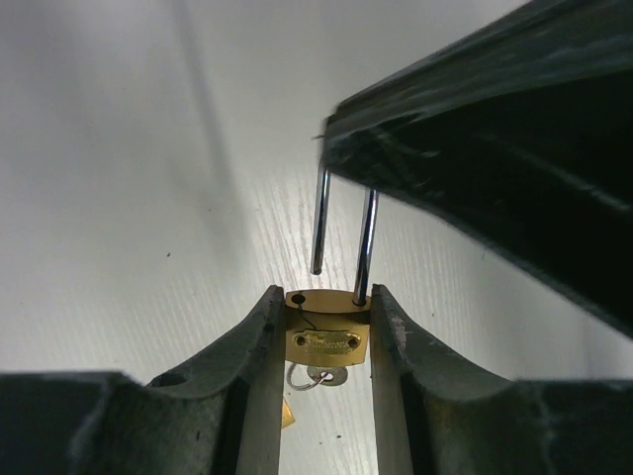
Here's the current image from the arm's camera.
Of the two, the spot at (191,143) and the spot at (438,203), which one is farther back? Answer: spot at (191,143)
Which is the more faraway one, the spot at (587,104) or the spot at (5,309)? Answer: spot at (5,309)
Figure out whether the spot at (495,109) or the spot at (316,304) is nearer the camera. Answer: spot at (495,109)
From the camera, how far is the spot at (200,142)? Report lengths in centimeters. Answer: 22.2
